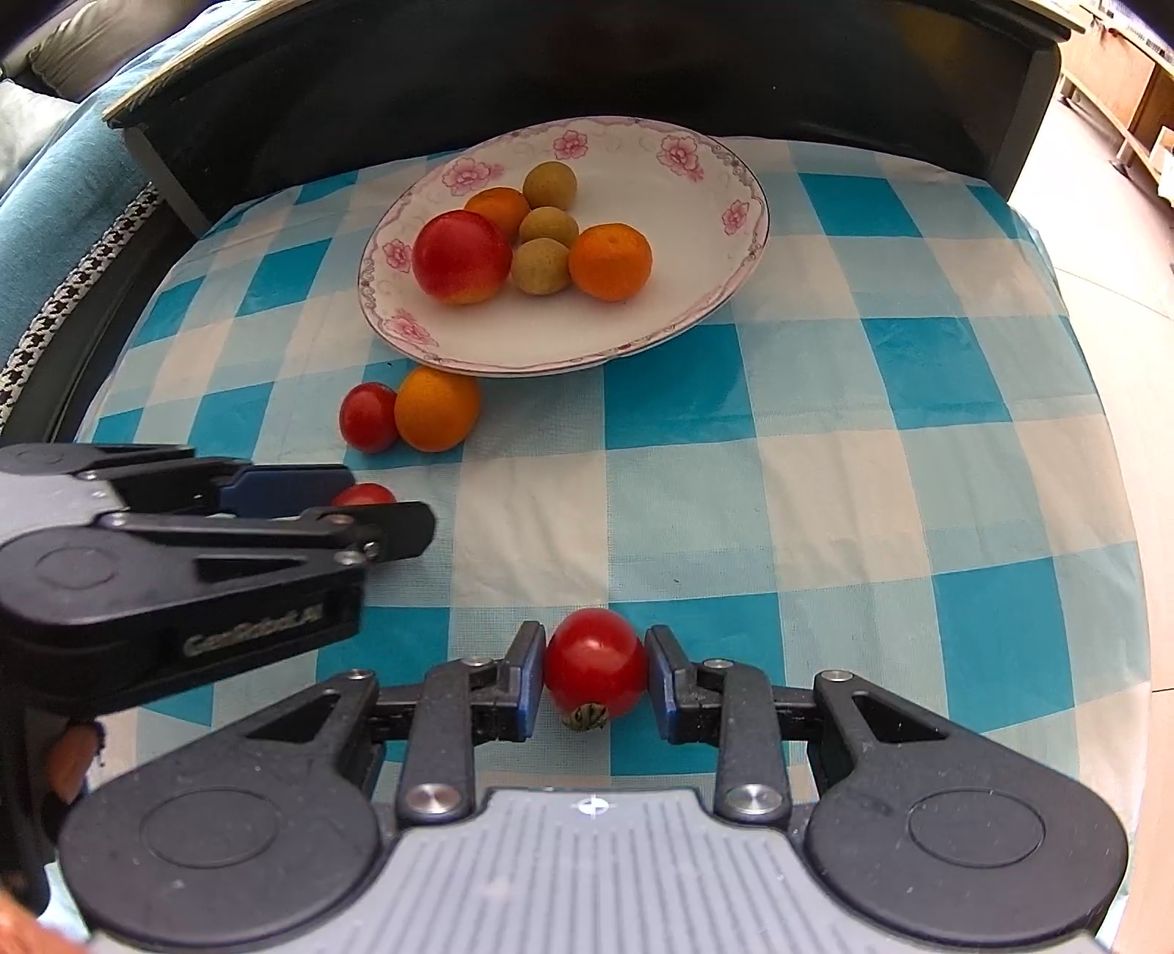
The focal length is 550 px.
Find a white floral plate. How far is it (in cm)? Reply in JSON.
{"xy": [666, 180], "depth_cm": 23.7}
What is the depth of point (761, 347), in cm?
20.5
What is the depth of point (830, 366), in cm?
19.7
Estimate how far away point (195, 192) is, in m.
0.308
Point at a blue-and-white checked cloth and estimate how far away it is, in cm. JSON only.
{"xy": [870, 472], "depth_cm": 17.8}
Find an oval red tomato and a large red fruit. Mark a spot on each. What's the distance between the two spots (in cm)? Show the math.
Oval red tomato: pixel (596, 660), depth ≈ 13.0 cm
Large red fruit: pixel (462, 256), depth ≈ 20.1 cm
Gap in the image plane ≈ 14.9 cm
Depth gap = 20.1 - 13.0 = 7.1 cm
Distance = √(gap in the image plane² + depth gap²) = √(14.9² + 7.1²) = 16.5 cm
